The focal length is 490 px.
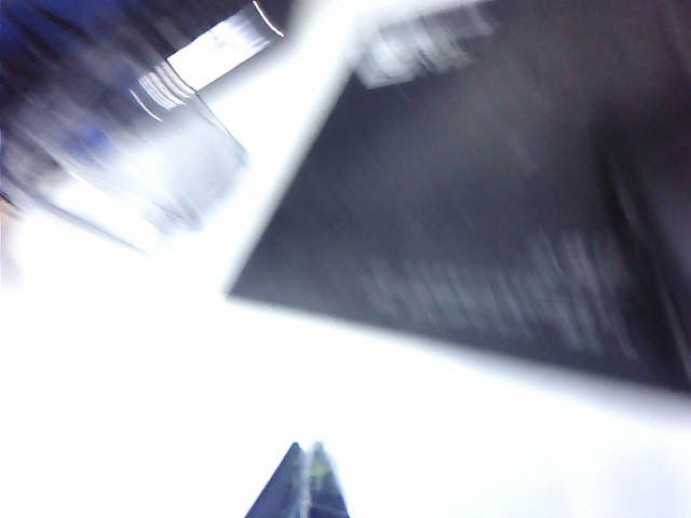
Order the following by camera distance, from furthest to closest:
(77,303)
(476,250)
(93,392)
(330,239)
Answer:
(77,303) > (93,392) > (330,239) > (476,250)

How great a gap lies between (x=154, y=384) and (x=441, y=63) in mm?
208

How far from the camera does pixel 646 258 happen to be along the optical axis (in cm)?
14.1

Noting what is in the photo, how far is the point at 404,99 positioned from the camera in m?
0.244

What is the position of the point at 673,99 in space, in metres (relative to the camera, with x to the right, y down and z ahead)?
(0.107, -0.053, 0.164)

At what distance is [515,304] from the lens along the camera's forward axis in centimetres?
15.7

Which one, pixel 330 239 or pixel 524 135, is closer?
pixel 524 135

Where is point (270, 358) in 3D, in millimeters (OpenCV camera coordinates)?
(-34, 42, 203)

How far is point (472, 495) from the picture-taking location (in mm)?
136

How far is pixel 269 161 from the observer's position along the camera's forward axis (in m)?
0.283

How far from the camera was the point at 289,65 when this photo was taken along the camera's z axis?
1.100 feet

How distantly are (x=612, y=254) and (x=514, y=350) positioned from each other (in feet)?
0.135

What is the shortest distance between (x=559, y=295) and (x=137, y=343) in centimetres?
21.0

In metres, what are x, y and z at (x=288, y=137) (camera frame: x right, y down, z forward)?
(-0.037, -0.070, 0.285)

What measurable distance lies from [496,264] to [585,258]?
0.091ft

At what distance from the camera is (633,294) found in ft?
0.455

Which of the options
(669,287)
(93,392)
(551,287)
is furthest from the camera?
(93,392)

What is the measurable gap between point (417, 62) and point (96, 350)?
0.235 m

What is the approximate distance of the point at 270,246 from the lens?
241mm

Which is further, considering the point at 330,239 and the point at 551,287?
the point at 330,239

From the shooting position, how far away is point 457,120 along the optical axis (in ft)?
0.708

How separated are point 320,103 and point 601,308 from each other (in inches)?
7.88

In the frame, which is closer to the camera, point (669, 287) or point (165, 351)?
point (669, 287)
